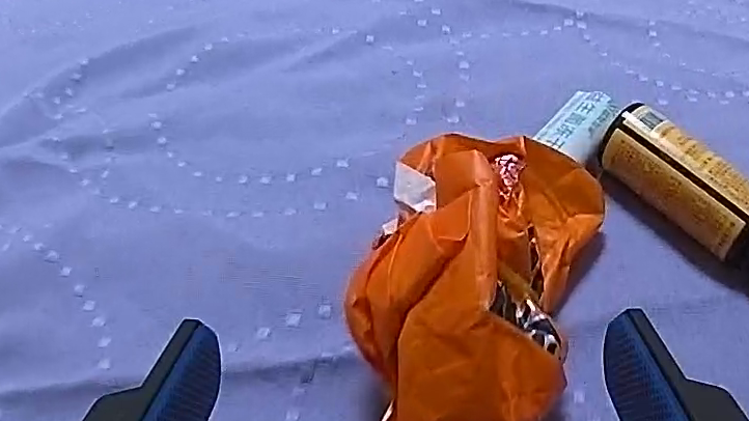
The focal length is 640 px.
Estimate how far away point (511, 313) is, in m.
0.123
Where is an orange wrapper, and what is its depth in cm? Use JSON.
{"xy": [450, 309], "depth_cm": 11.7}
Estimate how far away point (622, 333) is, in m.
0.105
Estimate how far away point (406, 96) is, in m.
0.223
